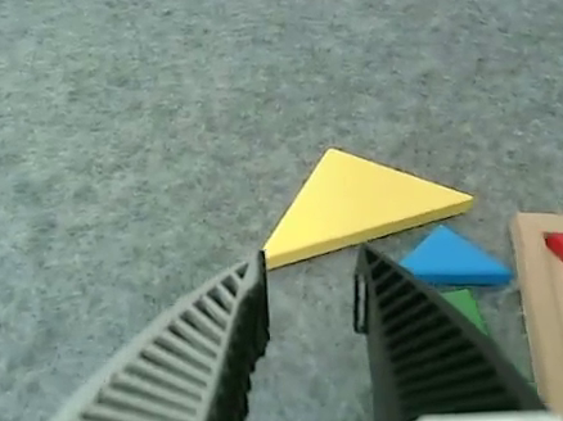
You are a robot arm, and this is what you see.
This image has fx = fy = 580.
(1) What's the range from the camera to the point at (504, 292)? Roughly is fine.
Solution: About 22 centimeters
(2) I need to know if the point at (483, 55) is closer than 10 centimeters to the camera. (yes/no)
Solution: No
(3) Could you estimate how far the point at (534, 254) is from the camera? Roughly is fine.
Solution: About 23 centimeters
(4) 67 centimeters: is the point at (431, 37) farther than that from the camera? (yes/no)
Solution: No
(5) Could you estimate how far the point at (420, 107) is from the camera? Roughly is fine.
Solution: About 29 centimeters
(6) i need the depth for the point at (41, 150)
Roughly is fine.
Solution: About 28 centimeters
